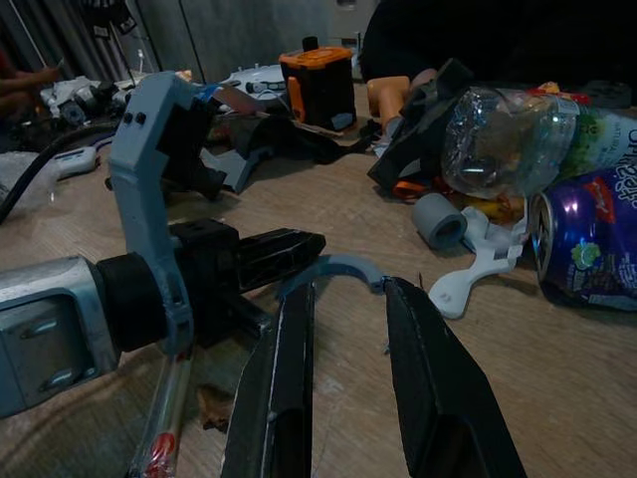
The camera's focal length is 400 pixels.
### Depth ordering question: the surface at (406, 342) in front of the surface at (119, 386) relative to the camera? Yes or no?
Yes.

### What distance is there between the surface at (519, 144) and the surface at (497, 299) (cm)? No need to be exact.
Approximately 9 centimeters.

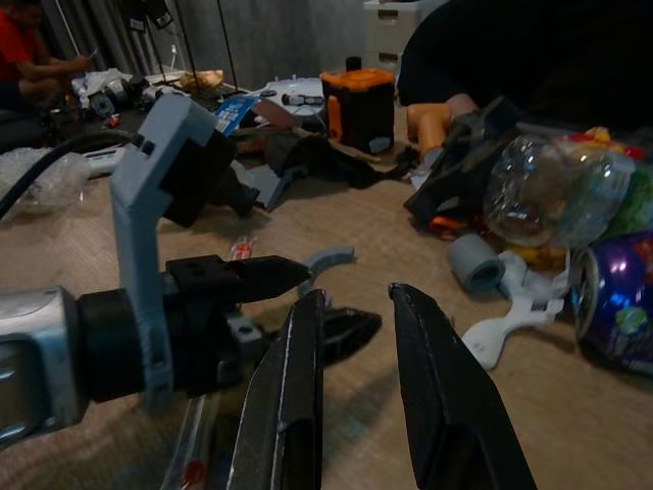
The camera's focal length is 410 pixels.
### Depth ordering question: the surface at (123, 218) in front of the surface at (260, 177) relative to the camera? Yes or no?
Yes.

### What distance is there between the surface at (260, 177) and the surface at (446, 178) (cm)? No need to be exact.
Approximately 19 centimeters.

